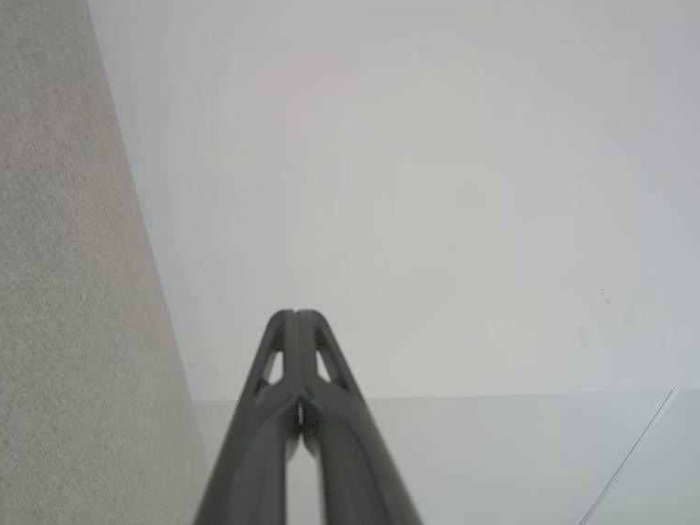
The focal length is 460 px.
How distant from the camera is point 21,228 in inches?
8.35

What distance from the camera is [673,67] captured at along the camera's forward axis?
0.491m

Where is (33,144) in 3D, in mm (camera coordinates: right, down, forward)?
(-172, -64, 226)

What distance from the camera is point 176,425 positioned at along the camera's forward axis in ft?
1.606

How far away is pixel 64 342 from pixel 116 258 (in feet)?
0.335

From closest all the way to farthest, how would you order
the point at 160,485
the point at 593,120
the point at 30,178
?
1. the point at 30,178
2. the point at 160,485
3. the point at 593,120

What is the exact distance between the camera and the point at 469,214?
1.945 feet

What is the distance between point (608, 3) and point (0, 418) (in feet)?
1.930

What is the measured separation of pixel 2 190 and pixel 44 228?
38mm

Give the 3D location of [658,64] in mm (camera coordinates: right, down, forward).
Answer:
(318, -205, 490)

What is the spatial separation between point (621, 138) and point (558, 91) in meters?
0.100

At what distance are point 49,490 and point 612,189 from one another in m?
0.632

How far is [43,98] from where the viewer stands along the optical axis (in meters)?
0.239

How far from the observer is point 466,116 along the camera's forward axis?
0.521 meters

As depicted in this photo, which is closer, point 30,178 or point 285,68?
point 30,178

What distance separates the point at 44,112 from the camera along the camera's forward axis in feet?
0.781

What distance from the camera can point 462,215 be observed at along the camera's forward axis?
594mm

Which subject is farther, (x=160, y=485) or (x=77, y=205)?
(x=160, y=485)

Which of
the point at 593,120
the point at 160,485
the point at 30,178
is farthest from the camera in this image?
the point at 593,120

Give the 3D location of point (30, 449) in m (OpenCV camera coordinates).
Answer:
(-0.161, 0.096, 0.212)

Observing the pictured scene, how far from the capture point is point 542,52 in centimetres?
48.3

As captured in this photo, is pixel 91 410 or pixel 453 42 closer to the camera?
pixel 91 410

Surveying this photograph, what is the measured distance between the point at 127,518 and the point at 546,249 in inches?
22.20
